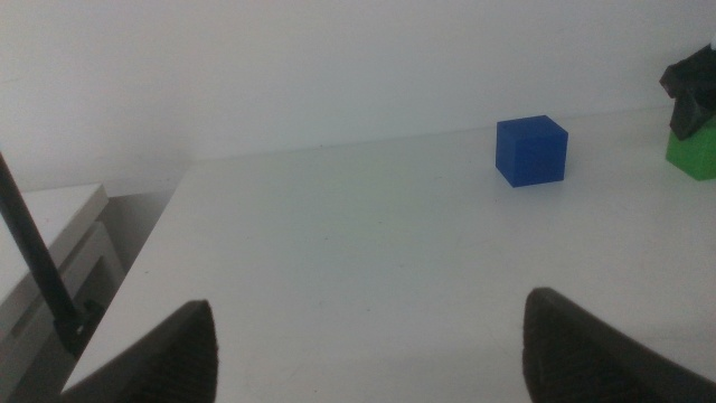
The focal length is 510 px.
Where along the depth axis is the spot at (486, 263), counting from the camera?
~408 mm
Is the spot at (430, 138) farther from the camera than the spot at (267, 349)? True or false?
true
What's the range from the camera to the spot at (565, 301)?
~109 mm
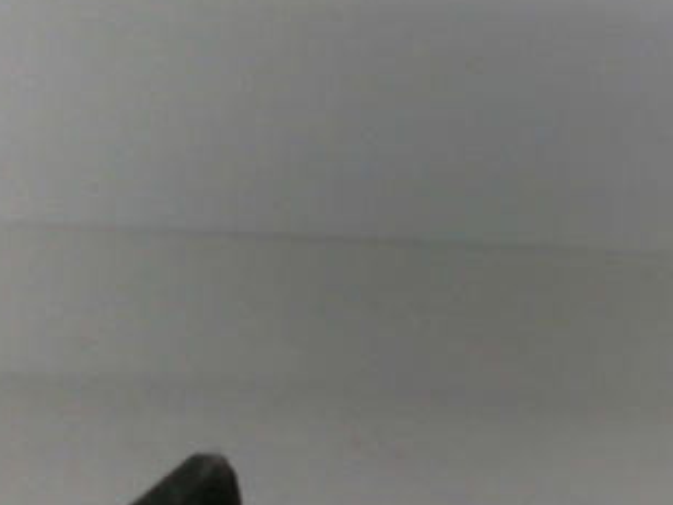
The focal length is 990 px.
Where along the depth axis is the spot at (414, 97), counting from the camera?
~629 mm
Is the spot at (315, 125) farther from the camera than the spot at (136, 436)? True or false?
true
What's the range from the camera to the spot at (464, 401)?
~508 mm
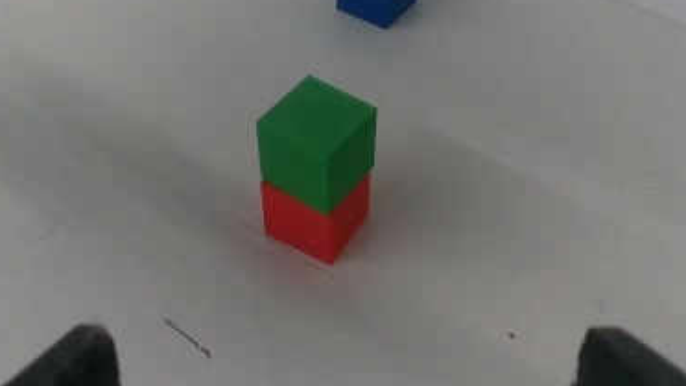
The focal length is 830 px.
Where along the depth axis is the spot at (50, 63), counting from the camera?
~639 mm
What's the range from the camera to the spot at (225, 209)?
~548 mm
